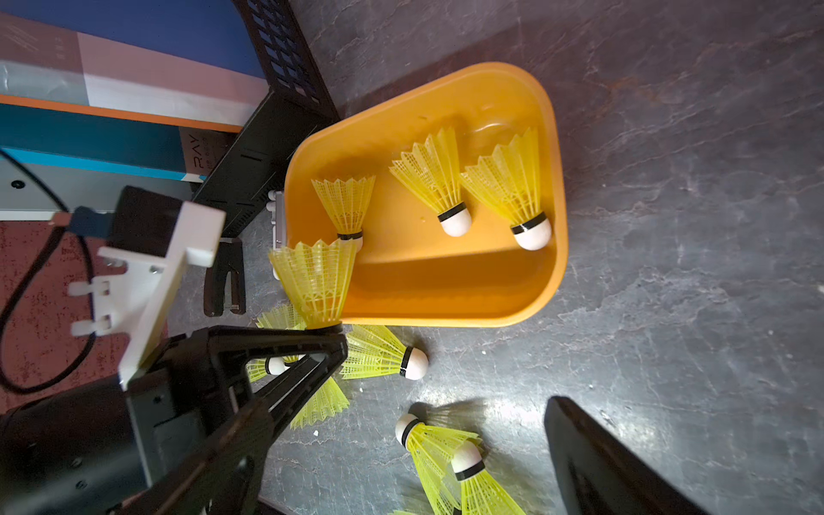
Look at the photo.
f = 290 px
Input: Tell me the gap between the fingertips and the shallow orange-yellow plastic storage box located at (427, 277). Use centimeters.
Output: 19.1 cm
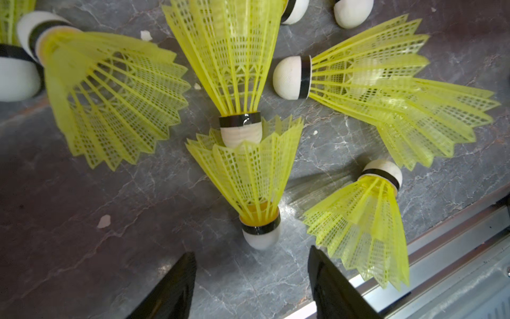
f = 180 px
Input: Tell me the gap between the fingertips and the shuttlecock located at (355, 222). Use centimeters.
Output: 5.9 cm
